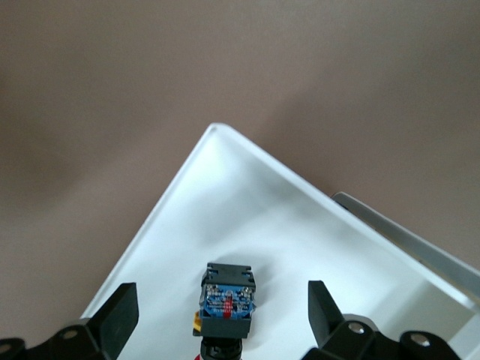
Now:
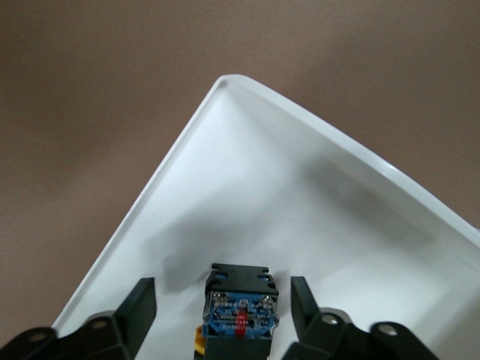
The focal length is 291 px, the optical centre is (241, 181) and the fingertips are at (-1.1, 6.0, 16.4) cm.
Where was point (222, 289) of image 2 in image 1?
[213, 283]
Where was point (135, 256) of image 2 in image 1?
[150, 256]
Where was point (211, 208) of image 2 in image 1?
[206, 222]
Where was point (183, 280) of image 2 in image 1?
[186, 275]
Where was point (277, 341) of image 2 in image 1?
[255, 322]
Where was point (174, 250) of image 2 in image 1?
[179, 253]
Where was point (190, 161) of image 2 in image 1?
[189, 187]
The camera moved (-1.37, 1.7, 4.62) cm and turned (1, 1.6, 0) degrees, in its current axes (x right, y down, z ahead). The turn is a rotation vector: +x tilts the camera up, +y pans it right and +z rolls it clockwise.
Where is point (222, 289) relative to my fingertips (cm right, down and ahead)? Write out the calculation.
In image 1: (213, 283)
Lens distortion: small
With the camera's turn undone = (213, 283) rotated by (-1, -1.6, 0) degrees = (205, 289)
Parallax in x = 205 - 222 = -17 px
Pixels from centre = 205 - 241 = -36 px
Depth = (focal length * move right - pixels from centre * move ahead) / parallax = (291 * (-1.37) - (-36) * 4.62) / (-17) = (-398.67 - (-166.32)) / (-17) = -232.35 / (-17) = 13.7 cm
Right of the camera = (x - centre x) * depth / focal length = (222 - 241) * 13.7 / 291 = -0.9 cm
Down from the camera = (y - centre y) * depth / focal length = (289 - 181) * 13.7 / 291 = 5.1 cm
Offset = (right, down, depth) - fingertips = (-0.9, 5.1, 13.7) - (-1.1, 6.0, 16.4) = (0.2, -0.9, -2.7) cm
Between the fingers? maybe
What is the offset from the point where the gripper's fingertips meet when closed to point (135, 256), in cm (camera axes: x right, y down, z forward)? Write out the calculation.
In image 1: (150, 256)
Lens distortion: small
With the camera's turn undone = (150, 256) rotated by (-1, -1.6, 0) degrees = (141, 262)
Parallax in x = 141 - 135 = 6 px, too small to triangulate
Depth by eye ~ 15.6 cm
Right of the camera = (x - centre x) * depth / focal length = (135 - 241) * 15.6 / 291 = -5.7 cm
Down from the camera = (y - centre y) * depth / focal length = (256 - 181) * 15.6 / 291 = 4.0 cm
Offset = (right, down, depth) - fingertips = (-5.7, 4.0, 15.6) - (-1.1, 6.0, 16.4) = (-4.6, -2.0, -0.8) cm
Between the fingers? no
